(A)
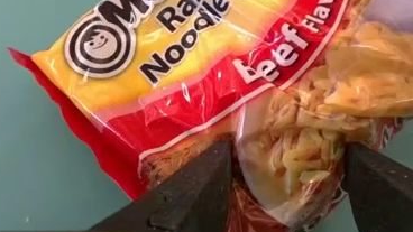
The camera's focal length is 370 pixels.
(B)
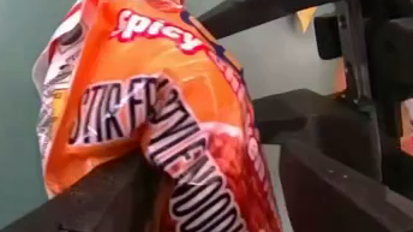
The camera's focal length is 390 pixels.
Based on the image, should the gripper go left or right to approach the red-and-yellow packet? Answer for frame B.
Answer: left
